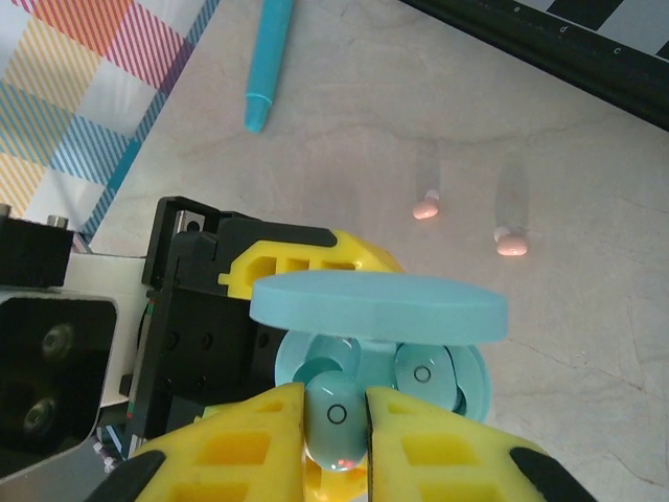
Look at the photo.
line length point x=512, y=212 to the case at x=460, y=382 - 24.6 cm
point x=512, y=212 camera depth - 31.7 cm
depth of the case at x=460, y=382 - 10.6 cm
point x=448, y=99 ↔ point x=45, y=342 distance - 35.4 cm
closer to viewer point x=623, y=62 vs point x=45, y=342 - point x=45, y=342
